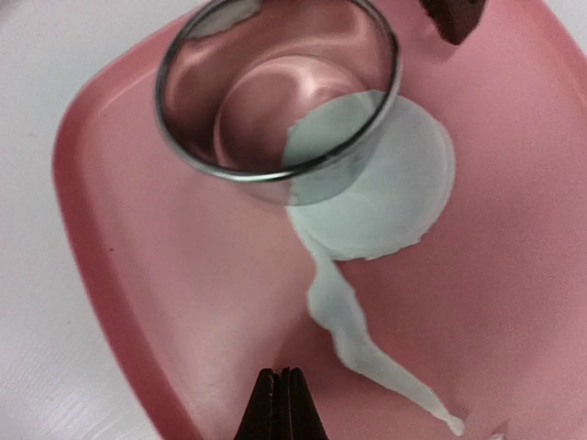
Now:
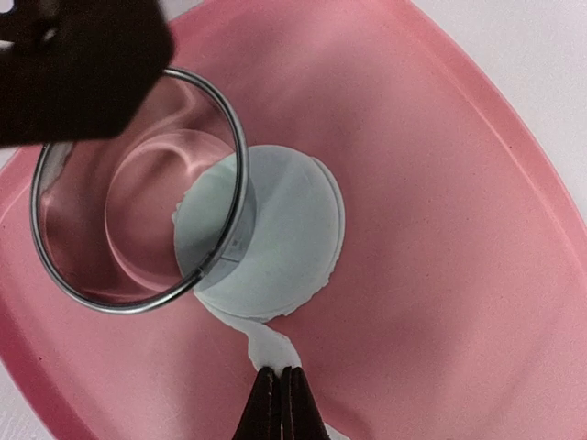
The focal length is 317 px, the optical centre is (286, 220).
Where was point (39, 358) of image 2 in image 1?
[110, 250]
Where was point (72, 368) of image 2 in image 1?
[145, 262]
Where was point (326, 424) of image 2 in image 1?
on the gripper
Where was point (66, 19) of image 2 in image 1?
moved
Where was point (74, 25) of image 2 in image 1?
out of view
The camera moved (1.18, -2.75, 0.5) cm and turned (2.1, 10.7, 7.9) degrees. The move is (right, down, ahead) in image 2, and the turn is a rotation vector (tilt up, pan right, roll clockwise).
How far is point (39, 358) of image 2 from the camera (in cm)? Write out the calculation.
Same point in image 1: (110, 250)
Lens distortion: too large to triangulate
Depth by eye ~ 8.8 cm
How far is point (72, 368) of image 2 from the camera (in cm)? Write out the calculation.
Same point in image 1: (145, 262)
Lens distortion: too large to triangulate
Depth by eye ~ 8.8 cm
